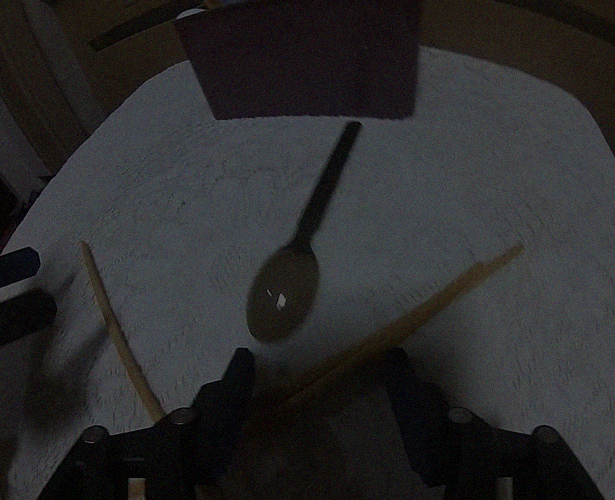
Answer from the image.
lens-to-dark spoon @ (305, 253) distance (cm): 14.9
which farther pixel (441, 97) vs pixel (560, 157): pixel (441, 97)
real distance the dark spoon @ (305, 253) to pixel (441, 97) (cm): 19.0
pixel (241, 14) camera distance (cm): 16.7
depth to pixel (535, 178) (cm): 16.1
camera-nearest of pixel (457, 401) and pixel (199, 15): pixel (457, 401)
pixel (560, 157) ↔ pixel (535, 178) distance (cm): 4.6
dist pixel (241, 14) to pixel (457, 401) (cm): 25.1
